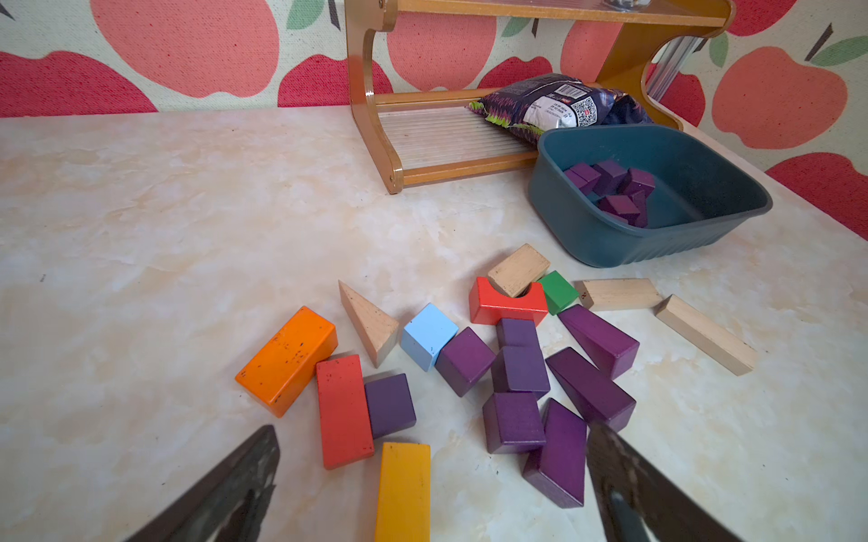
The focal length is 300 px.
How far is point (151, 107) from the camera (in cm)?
41.0
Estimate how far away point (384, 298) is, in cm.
26.6
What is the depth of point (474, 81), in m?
0.553
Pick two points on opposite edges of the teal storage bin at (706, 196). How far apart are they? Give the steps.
Real size ≈ 24.3 cm
Edge pixels: (531, 201), (761, 185)
Size in pixels = √((761 − 531)² + (201 − 185)²) = 231 px
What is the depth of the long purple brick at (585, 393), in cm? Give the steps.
Real size ≈ 3.1 cm
Edge pixels: (575, 406), (602, 373)
Size in pixels = √((602 − 575)² + (406 − 373)²) = 43 px
Distance = focal length × real size / size in pixels = 300 × 3.1 / 43 = 21.6 cm
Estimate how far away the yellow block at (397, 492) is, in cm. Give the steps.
Real size ≈ 2.9 cm
Edge pixels: (379, 491), (430, 494)
Size in pixels = √((430 − 379)² + (494 − 491)²) = 51 px
Distance = focal length × real size / size in pixels = 300 × 2.9 / 51 = 17.1 cm
